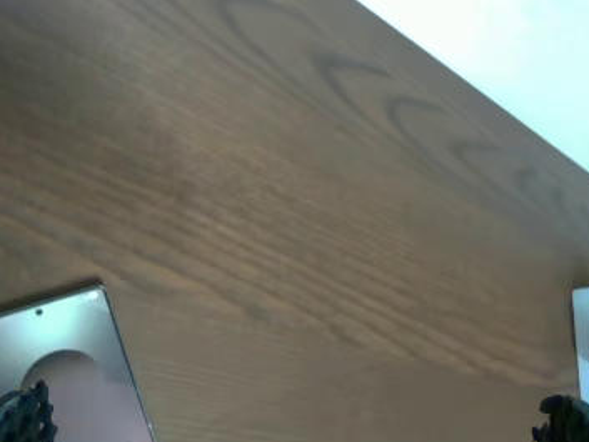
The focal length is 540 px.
depth of the surface at (257, 417)
[centimetres] 37.7 centimetres
hey which is further back, the surface at (356, 239) or the surface at (162, 32) the surface at (356, 239)
What's the distance to the surface at (187, 411) from the camera position? [centimetres] 34.8 centimetres
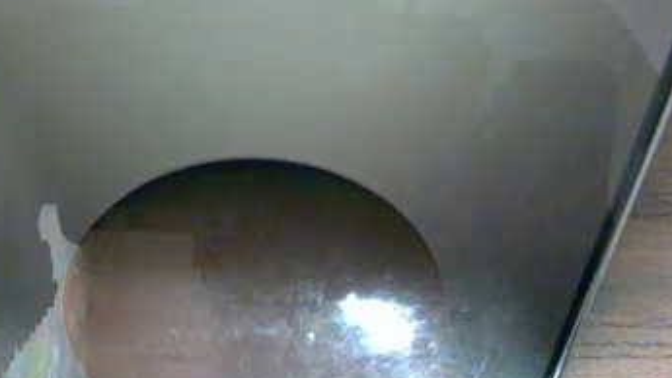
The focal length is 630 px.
depth of the surface at (224, 139)
[centimetres] 6.3 centimetres
What's the distance to the surface at (593, 232) from the camera position? [centimetres] 7.5 centimetres
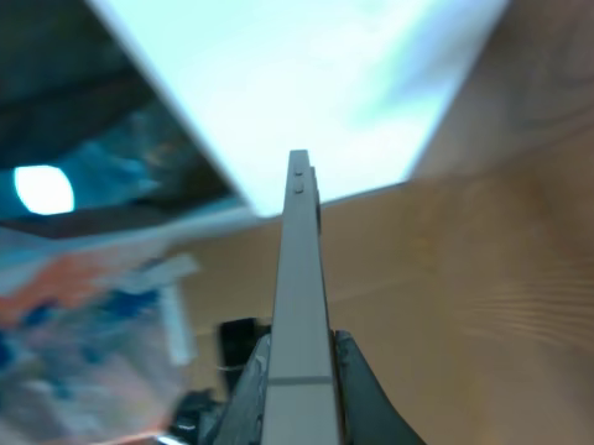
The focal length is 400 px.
depth of the surface at (486, 46)
[centimetres] 44.5 centimetres
What's the distance to the surface at (562, 417) from the camera position? [centimetres] 49.4 centimetres
